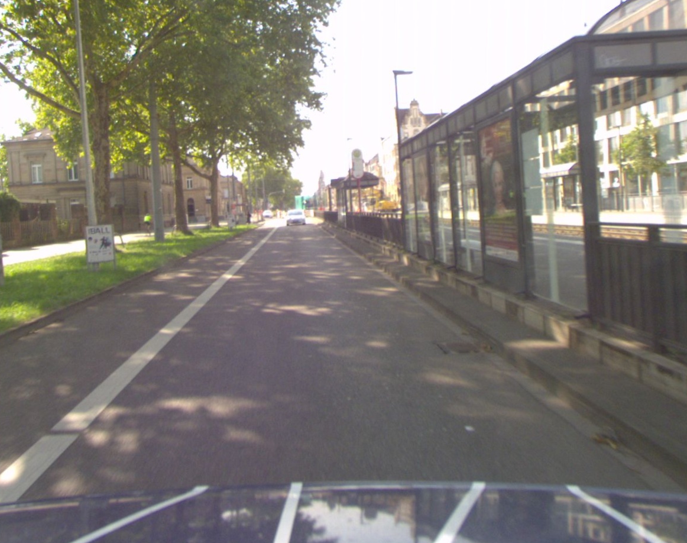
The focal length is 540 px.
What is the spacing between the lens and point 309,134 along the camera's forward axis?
4307 centimetres

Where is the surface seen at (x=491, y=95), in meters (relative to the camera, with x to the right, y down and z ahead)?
(2.14, -2.61, 7.94)

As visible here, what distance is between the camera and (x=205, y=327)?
24.9ft

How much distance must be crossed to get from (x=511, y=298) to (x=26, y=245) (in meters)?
30.2

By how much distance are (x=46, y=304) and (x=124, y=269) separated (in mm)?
4876

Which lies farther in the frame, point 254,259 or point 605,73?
point 254,259

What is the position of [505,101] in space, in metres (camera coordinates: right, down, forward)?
(1.87, -2.00, 6.31)

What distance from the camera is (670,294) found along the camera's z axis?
398cm

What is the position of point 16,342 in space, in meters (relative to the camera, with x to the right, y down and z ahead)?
(-4.17, 0.90, 6.60)

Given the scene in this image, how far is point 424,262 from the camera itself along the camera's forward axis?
11.2 metres

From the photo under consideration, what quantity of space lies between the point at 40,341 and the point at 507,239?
6187mm

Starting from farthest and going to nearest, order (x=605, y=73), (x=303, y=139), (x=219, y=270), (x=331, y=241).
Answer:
(x=303, y=139) → (x=331, y=241) → (x=219, y=270) → (x=605, y=73)

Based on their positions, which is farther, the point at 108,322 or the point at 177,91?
the point at 177,91

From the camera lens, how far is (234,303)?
31.2ft

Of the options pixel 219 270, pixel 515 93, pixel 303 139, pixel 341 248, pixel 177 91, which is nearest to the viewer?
pixel 515 93

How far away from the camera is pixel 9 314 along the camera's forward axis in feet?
26.7

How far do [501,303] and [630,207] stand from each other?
26.5m

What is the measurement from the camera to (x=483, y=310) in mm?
7364

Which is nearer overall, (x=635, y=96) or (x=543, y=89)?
(x=543, y=89)

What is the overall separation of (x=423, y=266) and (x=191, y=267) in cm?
752

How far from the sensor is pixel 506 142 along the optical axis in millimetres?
6462

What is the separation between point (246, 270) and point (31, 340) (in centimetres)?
759

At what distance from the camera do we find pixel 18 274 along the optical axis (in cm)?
1392
